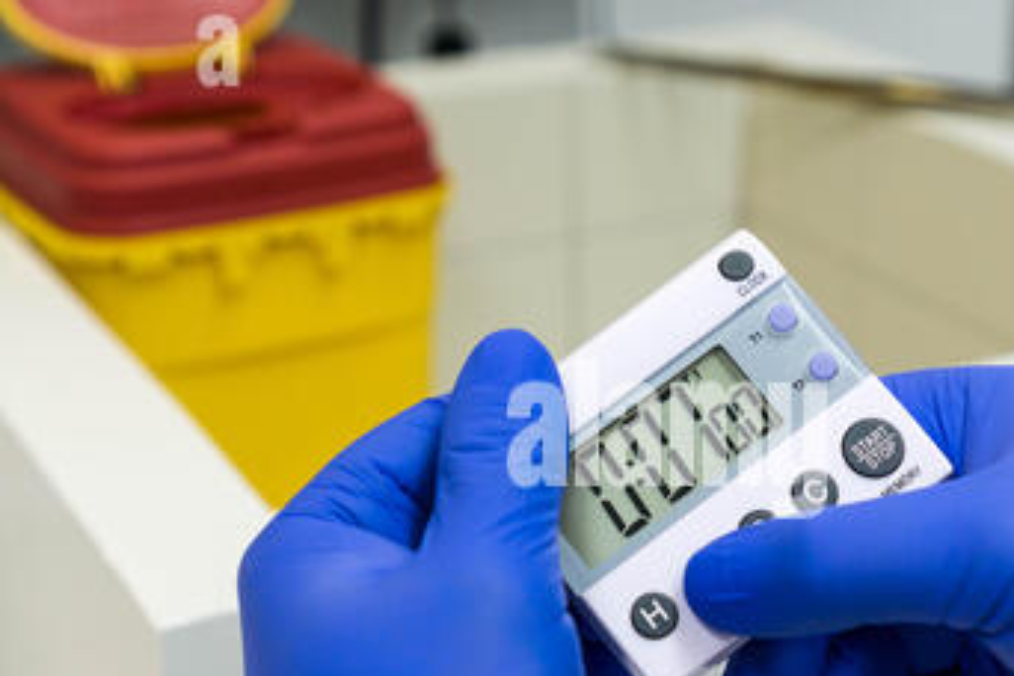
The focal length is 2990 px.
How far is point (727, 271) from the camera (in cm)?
55.0
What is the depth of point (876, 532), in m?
0.52
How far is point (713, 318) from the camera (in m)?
0.55
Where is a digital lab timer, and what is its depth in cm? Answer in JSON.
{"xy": [716, 446], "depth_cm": 54.4}
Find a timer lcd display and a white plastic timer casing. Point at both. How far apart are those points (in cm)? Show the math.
Timer lcd display: at (662, 455), depth ≈ 54.1 cm
White plastic timer casing: at (757, 481), depth ≈ 54.2 cm
Offset in the image plane ≈ 1.8 cm
Depth offset = 54.2 - 54.1 = 0.1 cm
Straight-line distance = √(offset in the image plane² + depth offset²) = √(1.8² + 0.1²) = 1.8 cm
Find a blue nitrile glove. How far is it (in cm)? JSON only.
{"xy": [419, 659], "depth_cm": 51.0}
